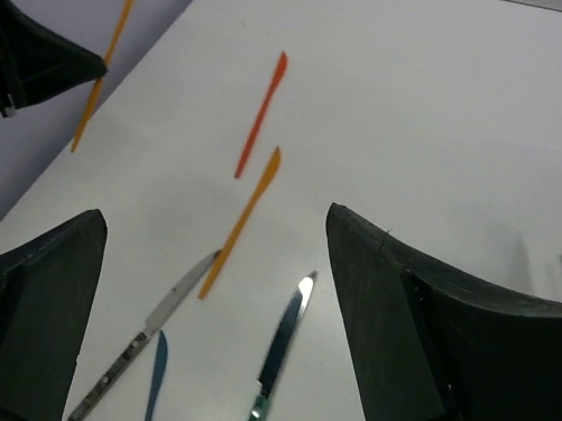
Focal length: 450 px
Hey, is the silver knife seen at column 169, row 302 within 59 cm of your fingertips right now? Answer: yes
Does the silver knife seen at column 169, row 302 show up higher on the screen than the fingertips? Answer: no
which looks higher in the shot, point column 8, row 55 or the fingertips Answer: point column 8, row 55
